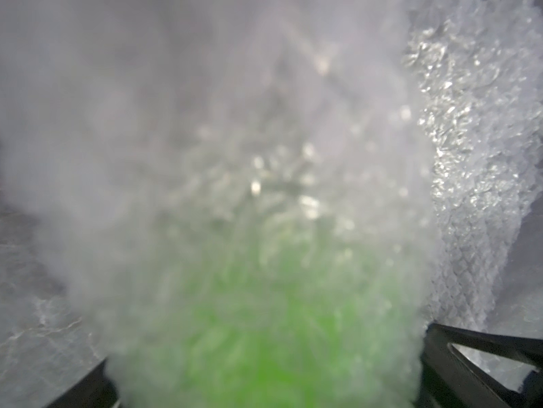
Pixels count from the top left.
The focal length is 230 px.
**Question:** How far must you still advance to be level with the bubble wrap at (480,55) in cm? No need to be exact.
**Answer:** 8 cm or so.

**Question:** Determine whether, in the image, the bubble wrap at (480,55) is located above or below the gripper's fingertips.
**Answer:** The bubble wrap at (480,55) appears above the gripper's fingertips in the image.

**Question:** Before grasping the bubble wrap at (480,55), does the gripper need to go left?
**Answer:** no

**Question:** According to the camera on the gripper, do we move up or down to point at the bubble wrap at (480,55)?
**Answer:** Up.

